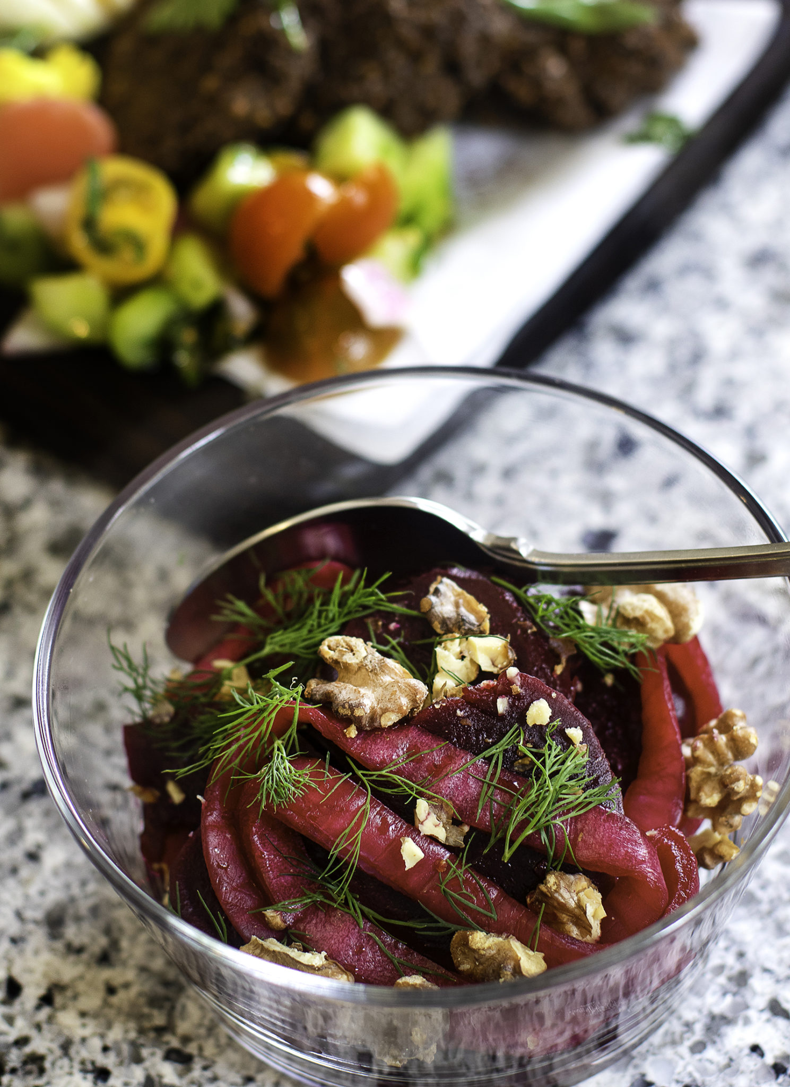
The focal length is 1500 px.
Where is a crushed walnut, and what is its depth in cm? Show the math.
Location: (721, 776)
Edges: (714, 866), (726, 710)
Size in the image = √((726 - 714)² + (866 - 710)²) = 156 px
Physical size ≈ 2.3 cm
Distance = focal length · physical size / size in the image = 1500 · 2.3 / 156 = 22.1 cm
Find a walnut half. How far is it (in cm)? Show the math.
Location: (366, 685)
Edges: (319, 652), (416, 710)
Size in the image = √((416 - 319)² + (710 - 652)²) = 113 px
Physical size ≈ 1.7 cm
Distance = focal length · physical size / size in the image = 1500 · 1.7 / 113 = 22.6 cm
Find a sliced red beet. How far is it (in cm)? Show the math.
Location: (466, 788)
Edges: (306, 707), (665, 893)
Size in the image = √((665 - 306)² + (893 - 707)²) = 404 px
Physical size ≈ 5.7 cm
Distance = focal length · physical size / size in the image = 1500 · 5.7 / 404 = 21.2 cm
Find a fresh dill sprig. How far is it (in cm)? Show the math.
Location: (311, 617)
Edges: (217, 619), (396, 595)
Size in the image = √((396 - 217)² + (619 - 595)²) = 181 px
Physical size ≈ 2.8 cm
Distance = focal length · physical size / size in the image = 1500 · 2.8 / 181 = 23.2 cm
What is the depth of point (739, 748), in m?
0.224
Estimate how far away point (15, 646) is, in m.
0.297
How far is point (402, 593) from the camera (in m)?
0.235
